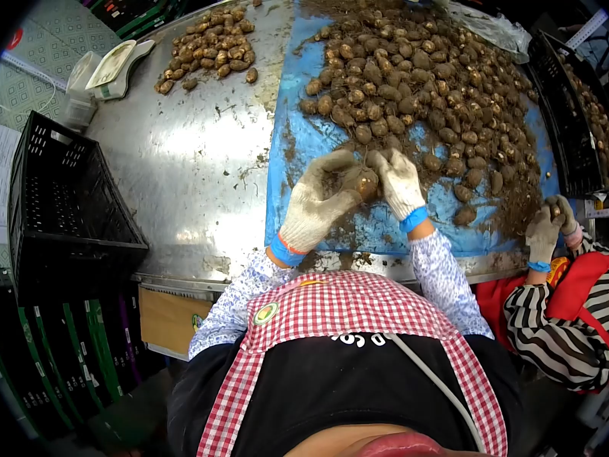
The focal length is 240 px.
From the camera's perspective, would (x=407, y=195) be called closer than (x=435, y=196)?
Yes

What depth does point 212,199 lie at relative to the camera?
0.563 metres

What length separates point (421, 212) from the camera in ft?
1.116

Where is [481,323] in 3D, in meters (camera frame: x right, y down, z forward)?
(0.252, 0.138, 0.245)

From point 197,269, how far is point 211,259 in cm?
5.4

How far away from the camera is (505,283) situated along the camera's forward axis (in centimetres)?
47.9

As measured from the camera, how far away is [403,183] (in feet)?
1.096

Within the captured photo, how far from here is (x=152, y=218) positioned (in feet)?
1.909

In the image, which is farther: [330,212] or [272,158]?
[272,158]

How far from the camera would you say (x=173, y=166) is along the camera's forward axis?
58.3cm

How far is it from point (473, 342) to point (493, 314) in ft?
1.462

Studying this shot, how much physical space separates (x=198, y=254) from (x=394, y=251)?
1.567ft

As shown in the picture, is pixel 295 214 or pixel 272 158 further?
pixel 272 158

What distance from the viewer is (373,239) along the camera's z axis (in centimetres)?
50.9

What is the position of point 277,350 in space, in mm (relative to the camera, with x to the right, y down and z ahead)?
(-27, 115, 199)

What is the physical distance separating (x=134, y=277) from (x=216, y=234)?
327 millimetres

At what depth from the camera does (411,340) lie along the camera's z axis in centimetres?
19.4

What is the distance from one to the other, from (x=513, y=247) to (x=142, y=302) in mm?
1354

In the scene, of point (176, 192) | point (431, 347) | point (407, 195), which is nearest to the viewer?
point (431, 347)

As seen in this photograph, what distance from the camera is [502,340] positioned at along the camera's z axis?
1.450 feet

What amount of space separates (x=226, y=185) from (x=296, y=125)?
229 mm

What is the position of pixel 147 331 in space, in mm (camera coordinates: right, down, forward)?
(-730, 472, 822)

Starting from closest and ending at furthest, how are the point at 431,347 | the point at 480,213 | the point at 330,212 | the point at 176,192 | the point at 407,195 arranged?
1. the point at 431,347
2. the point at 330,212
3. the point at 407,195
4. the point at 480,213
5. the point at 176,192
